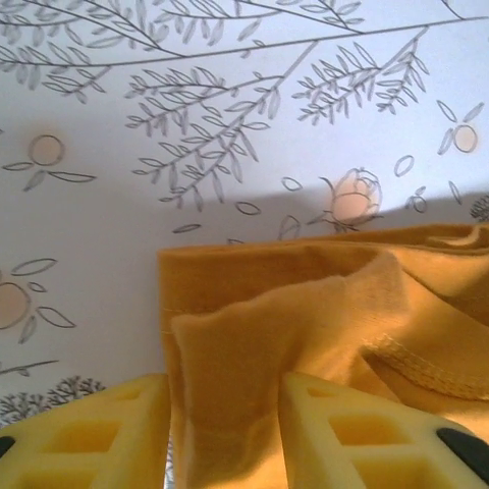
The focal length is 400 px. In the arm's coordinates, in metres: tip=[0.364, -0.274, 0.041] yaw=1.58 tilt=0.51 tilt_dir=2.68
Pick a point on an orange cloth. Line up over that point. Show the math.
Orange cloth: pixel (416, 316)
Going straight down, the gripper lands at: (224, 389)
Gap right in the image ≈ 0.056 m
Gap up in the image ≈ 0.013 m
Image right, in the arm's axes = (cos(yaw), sin(yaw)) = (cos(1.58), sin(1.58)) = (-0.009, 1.000)
Image up, in the arm's axes = (-sin(yaw), cos(yaw)) = (-1.000, -0.009)
Move = gap right × image right + gap up × image up = 0.056 × (-0.009, 1.000) + 0.013 × (-1.000, -0.009) = (-0.014, 0.056) m
Goal = tip + move = (0.364, -0.274) + (-0.014, 0.056) = (0.350, -0.218) m
Length of the move = √((-0.014)² + 0.056²) = 0.058 m
Lined up already (within 0.02 m)? 0.058 ≥ 0.02, so no
